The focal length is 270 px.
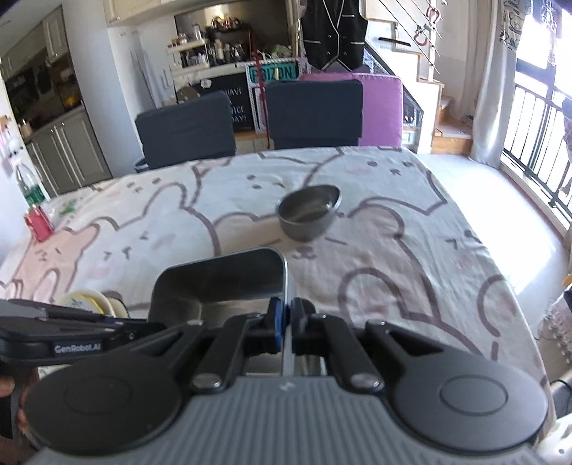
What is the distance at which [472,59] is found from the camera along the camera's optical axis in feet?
5.66

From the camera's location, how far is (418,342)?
7.3cm

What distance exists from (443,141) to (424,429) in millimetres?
2678

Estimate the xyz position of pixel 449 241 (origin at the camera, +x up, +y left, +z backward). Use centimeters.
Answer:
(0.2, -27.2, -38.1)

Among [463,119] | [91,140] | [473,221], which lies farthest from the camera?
[463,119]

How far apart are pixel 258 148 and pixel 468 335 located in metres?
2.11

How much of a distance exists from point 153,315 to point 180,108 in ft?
3.04

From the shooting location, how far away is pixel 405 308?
311 mm

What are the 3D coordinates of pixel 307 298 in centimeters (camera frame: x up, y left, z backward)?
(-7.2, -2.9, -33.9)

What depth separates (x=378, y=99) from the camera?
1.61 m

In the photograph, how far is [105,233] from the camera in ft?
1.59

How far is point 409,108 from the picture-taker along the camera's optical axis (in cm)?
186.6

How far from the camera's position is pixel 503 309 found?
278mm

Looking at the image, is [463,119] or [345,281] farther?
[463,119]

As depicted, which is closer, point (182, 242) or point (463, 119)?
point (182, 242)

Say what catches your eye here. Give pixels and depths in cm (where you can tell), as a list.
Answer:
- red pack (38, 222)
- round steel bowl (307, 211): 45.3 cm
- bottle (30, 186)

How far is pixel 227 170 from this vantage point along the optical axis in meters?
0.60

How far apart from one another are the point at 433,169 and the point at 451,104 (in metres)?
1.06
